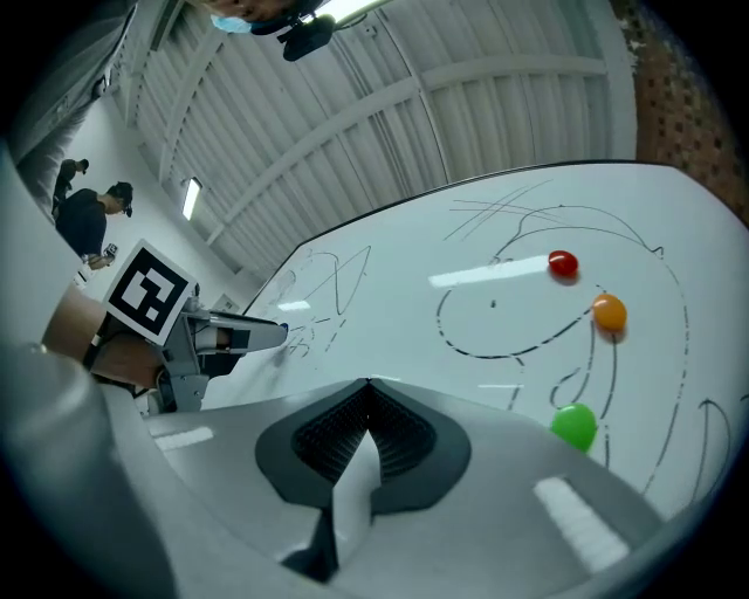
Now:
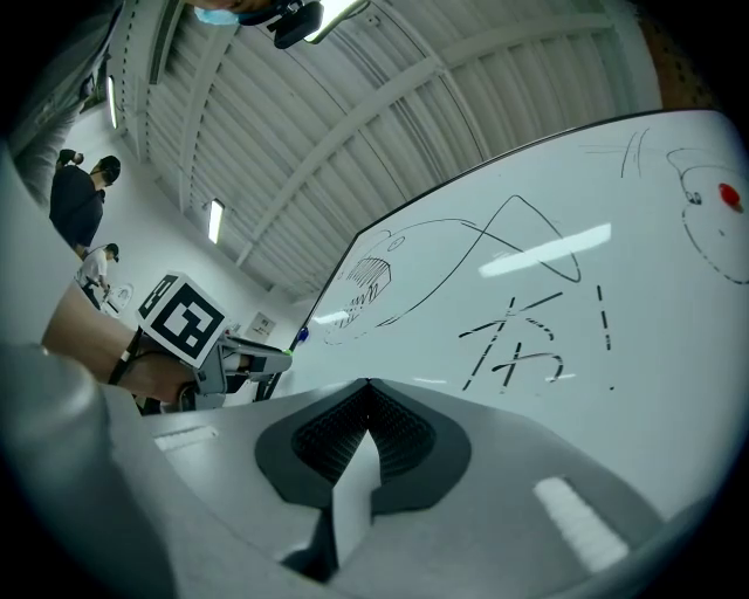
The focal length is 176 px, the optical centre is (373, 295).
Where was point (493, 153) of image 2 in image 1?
[459, 176]
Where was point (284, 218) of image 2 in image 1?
[258, 205]
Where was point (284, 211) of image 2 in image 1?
[259, 198]
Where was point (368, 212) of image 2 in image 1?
[337, 212]
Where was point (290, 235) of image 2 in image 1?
[262, 222]
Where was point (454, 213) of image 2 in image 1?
[339, 252]
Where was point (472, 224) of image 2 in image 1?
[337, 265]
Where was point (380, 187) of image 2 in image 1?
[350, 191]
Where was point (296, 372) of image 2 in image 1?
hidden
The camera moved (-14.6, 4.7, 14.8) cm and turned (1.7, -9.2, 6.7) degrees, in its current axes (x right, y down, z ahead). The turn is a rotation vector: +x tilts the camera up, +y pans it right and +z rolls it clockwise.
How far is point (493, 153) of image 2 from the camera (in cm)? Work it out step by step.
Same point in image 1: (459, 176)
Lens distortion: too large to triangulate
Estimated depth ≈ 95.4 cm
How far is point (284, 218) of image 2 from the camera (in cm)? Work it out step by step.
Same point in image 1: (258, 205)
Lens distortion: too large to triangulate
Estimated depth ≈ 209.1 cm
